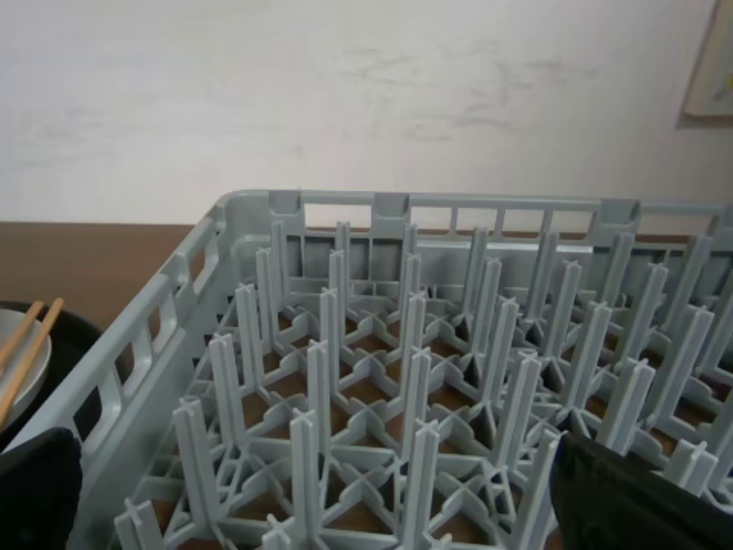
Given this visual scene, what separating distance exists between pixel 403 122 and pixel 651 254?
282 mm

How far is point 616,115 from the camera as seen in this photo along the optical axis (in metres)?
0.567

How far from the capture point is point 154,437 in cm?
27.8

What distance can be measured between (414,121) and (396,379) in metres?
0.328

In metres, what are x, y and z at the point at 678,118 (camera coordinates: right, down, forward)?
(0.333, -0.168, 0.567)

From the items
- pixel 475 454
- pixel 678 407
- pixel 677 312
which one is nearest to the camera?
pixel 475 454

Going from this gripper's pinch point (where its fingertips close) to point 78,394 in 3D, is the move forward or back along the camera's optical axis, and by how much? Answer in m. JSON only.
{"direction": "forward", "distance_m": 0.116}

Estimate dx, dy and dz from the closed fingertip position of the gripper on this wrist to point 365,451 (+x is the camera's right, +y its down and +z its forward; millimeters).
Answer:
(9, 68, 195)

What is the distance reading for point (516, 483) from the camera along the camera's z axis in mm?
278

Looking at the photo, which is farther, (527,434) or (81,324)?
(81,324)

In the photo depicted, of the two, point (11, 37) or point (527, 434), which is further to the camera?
point (11, 37)

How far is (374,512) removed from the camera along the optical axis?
26.1 cm

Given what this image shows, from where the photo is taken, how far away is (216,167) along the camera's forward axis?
597 mm

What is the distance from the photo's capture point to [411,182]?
1.985 feet

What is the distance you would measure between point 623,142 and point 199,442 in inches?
21.85

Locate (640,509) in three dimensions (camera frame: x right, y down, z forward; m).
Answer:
(0.039, 0.033, 0.075)

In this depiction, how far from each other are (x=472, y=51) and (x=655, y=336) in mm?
331

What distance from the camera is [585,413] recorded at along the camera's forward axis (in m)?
0.328

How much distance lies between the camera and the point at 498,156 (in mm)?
589

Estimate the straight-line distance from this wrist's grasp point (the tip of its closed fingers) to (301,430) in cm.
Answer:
12.3

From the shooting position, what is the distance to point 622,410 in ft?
0.907

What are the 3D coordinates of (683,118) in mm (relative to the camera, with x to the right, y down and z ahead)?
(337, -168, 566)

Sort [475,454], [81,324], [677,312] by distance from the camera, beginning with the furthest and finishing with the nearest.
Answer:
1. [677,312]
2. [81,324]
3. [475,454]

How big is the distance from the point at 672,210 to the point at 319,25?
380 mm

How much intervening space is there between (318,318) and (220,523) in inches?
7.64

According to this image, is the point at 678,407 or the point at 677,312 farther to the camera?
the point at 677,312

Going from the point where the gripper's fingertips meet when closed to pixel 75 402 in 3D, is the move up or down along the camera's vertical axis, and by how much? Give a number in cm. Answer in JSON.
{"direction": "down", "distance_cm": 2.2}
